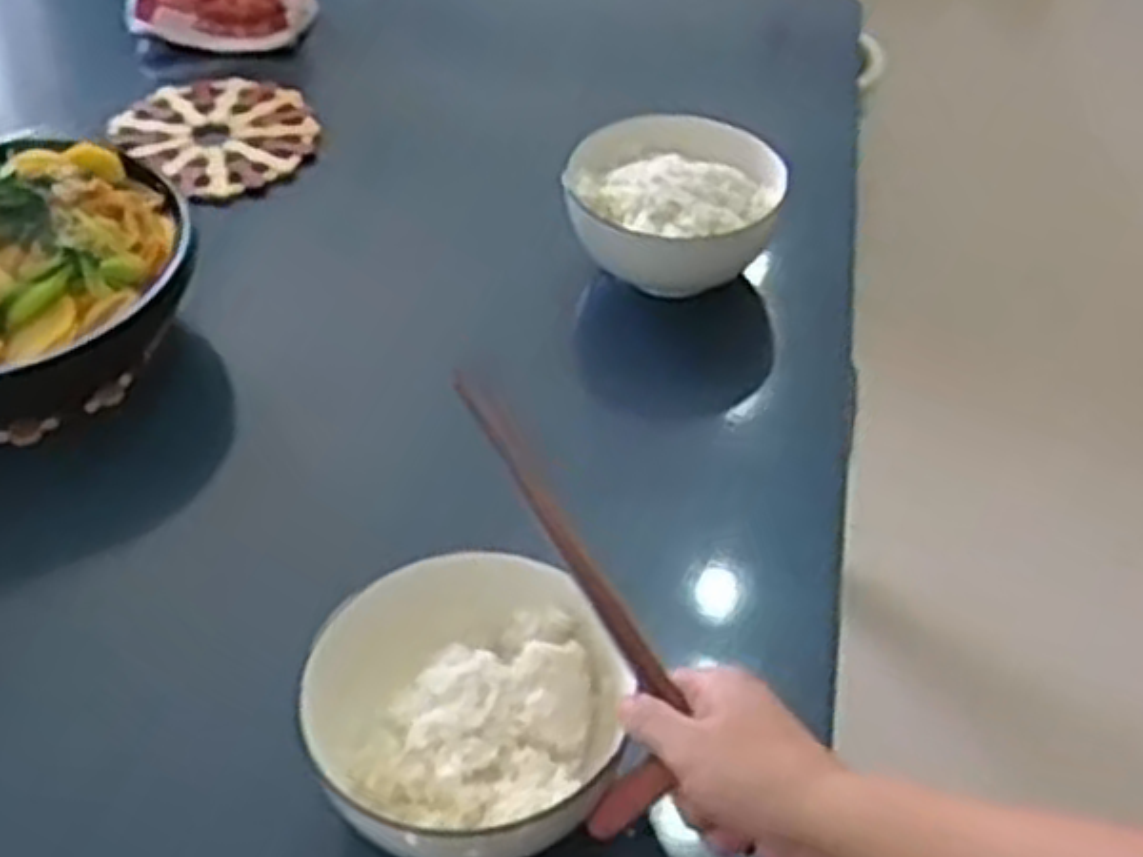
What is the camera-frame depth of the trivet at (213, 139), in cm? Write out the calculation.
Opposite edges: (112, 143), (310, 106)
Real size parallel to the image plane ≈ 15.9 cm
Size in the image = √((310 − 112)² + (143 − 106)²) = 201 px
Focal length ≈ 1340 px
Depth = focal length × real size ÷ size in the image = 1340 × 15.9 ÷ 201 = 106.0 cm
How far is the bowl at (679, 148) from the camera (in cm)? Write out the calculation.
Opposite edges: (561, 185), (787, 185)
Real size parallel to the image plane ≈ 15.3 cm
Size in the image = 787 − 561 = 226 px
Depth = focal length × real size ÷ size in the image = 1340 × 15.3 ÷ 226 = 90.7 cm
